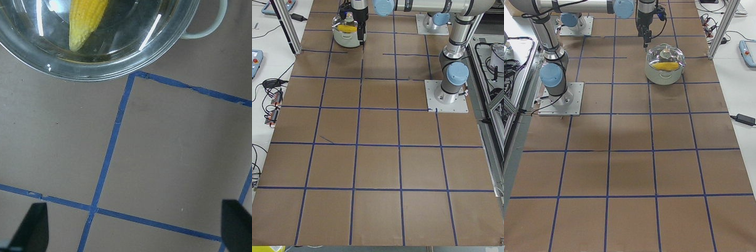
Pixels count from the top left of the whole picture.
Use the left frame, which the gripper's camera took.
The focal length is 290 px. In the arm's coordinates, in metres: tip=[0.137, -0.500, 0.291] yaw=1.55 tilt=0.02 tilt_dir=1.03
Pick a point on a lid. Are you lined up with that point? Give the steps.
Lid: at (24, 24)
Spot straight below the gripper: (116, 118)
Error right in the picture: about -0.108 m
Error up in the picture: about 0.131 m
Picture right, in the arm's axes = (cos(yaw), sin(yaw)) = (cos(1.55), sin(1.55)) = (0.021, 1.000)
Picture up, in the arm's axes = (-sin(yaw), cos(yaw)) = (-1.000, 0.021)
Move = error right * picture right + error up * picture up = -0.108 * (0.021, 1.000) + 0.131 * (-1.000, 0.021) = (-0.133, -0.105) m
Target = tip + move = (0.137, -0.500) + (-0.133, -0.105) = (0.004, -0.605) m
Distance to move = sqrt((-0.133)^2 + (-0.105)^2) = 0.169 m
Lined up (within 0.02 m)? 0.169 >= 0.02, so no
